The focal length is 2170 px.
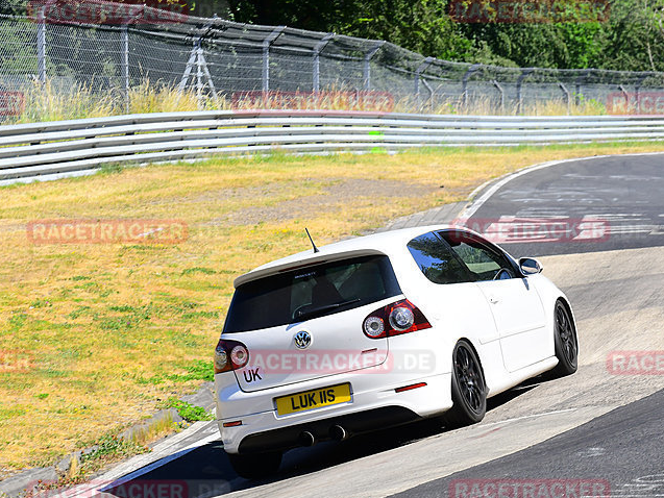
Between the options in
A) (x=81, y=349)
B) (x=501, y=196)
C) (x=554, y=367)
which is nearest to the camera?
(x=554, y=367)

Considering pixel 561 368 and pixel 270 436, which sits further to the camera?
pixel 561 368

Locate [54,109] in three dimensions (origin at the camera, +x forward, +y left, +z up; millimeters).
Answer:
(44520, 5696, 2859)

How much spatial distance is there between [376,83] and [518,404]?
4821 cm

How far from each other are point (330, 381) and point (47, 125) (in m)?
28.1

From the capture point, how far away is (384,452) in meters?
14.6

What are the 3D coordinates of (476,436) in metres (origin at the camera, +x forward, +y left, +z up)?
(14.06, -0.94, -1.21)

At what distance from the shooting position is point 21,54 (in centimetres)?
4240

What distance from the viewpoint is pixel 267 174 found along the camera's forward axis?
46602mm

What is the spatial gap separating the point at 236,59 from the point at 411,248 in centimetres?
3909

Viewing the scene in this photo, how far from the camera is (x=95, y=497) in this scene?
14.5m

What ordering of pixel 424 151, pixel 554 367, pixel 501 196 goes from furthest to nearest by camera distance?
pixel 424 151 > pixel 501 196 > pixel 554 367

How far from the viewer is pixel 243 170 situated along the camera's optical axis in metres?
47.7

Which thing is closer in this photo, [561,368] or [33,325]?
[561,368]

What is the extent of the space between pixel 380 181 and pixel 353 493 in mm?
33931

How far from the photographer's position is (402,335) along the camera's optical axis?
14.1 meters

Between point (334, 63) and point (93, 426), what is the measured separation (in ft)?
141

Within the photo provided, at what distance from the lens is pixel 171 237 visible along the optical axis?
33.5m

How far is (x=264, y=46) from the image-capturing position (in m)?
54.5

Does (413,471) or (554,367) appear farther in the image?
(554,367)

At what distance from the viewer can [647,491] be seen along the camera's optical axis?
34.0 ft

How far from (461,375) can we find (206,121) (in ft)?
115

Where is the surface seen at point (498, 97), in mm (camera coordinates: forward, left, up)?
(75072, -5780, 5256)
